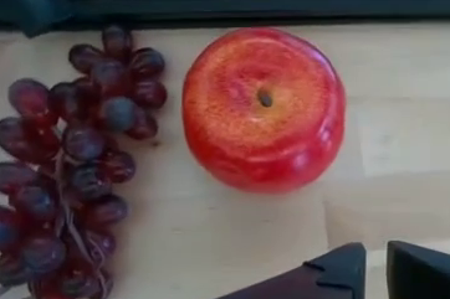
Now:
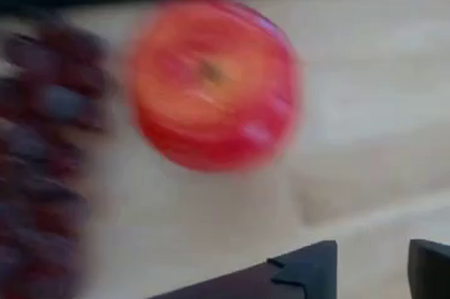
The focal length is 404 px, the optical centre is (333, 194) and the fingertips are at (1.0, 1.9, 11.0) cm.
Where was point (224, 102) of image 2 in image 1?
[273, 127]
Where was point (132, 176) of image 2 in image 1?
[176, 188]
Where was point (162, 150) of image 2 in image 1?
[208, 167]
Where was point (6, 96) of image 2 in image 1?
[73, 103]
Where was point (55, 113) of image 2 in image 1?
[115, 123]
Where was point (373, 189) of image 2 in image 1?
[404, 223]
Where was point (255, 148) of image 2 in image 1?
[296, 173]
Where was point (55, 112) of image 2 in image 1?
[116, 121]
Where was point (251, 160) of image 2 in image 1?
[291, 184]
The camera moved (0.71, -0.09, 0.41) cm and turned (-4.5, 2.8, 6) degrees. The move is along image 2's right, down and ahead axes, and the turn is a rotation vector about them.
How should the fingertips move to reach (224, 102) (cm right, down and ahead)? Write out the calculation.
Match in image 1: (273, 127)
Lens distortion: small
Without the rotation = (273, 127) rotated by (4.5, -2.8, -6) degrees = (243, 101)
Parallax in x = 243 − 224 = 19 px
Pixels from centre = 243 − 333 = -90 px
Depth = (focal length × move right − pixels from centre × move ahead) ÷ parallax = (404 × 0.71 − (-90) × 0.41) ÷ 19 = (286.84 − (-36.9)) ÷ 19 = 323.74 ÷ 19 = 17.0 cm
Right of the camera = (x − centre x) × depth ÷ focal length = (224 − 333) × 17.0 ÷ 404 = -4.6 cm
Down from the camera = (y − centre y) × depth ÷ focal length = (102 − 194) × 17.0 ÷ 404 = -3.9 cm
From the fingertips = (right, down, depth) − fingertips = (-4.6, -3.9, 17.0) − (1.0, 1.9, 11.0) = (-5.6, -5.8, 6.0) cm
Between the fingers? no
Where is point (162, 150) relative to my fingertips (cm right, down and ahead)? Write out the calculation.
Match in image 1: (208, 167)
Lens distortion: small
Without the rotation = (208, 167) rotated by (4.5, -2.8, -6) degrees = (181, 149)
Parallax in x = 181 − 162 = 19 px
Pixels from centre = 181 − 333 = -152 px
Depth = (focal length × move right − pixels from centre × move ahead) ÷ parallax = (404 × 0.71 − (-152) × 0.41) ÷ 19 = (286.84 − (-62.32)) ÷ 19 = 349.16 ÷ 19 = 18.4 cm
Right of the camera = (x − centre x) × depth ÷ focal length = (162 − 333) × 18.4 ÷ 404 = -7.8 cm
Down from the camera = (y − centre y) × depth ÷ focal length = (150 − 194) × 18.4 ÷ 404 = -2.0 cm
From the fingertips = (right, down, depth) − fingertips = (-7.8, -2.0, 18.4) − (1.0, 1.9, 11.0) = (-8.8, -3.9, 7.4) cm
Between the fingers? no
